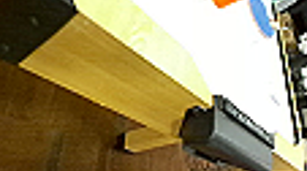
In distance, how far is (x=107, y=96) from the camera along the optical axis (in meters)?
0.369

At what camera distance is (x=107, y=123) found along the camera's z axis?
3.928 ft

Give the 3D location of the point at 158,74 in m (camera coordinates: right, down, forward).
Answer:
(0.008, -0.014, 0.316)

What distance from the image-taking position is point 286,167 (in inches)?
24.08

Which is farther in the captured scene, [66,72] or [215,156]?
[215,156]

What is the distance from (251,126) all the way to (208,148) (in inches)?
3.94

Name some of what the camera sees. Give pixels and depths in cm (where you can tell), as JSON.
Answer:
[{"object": "dark grey box-shaped fitting", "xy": [226, 134], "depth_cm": 36.6}, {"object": "black block", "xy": [20, 14], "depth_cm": 26.5}, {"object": "blue disc", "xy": [259, 17], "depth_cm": 73.9}, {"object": "white-topped table", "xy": [175, 31]}, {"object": "dark wood floor", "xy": [33, 153], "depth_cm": 93.3}]

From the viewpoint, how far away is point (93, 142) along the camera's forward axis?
3.657 feet

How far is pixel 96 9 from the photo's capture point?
0.262 metres

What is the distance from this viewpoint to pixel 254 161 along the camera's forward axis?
410mm

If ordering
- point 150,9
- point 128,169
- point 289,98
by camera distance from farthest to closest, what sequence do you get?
point 128,169, point 289,98, point 150,9

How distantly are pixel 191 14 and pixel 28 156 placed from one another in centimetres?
79.7

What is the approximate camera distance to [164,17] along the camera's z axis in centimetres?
36.5

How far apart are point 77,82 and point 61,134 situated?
75.5cm

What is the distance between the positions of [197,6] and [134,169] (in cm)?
97.7

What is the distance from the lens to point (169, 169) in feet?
4.659

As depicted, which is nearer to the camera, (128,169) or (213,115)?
(213,115)

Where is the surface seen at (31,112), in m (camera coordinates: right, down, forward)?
(-0.452, 0.103, 0.967)
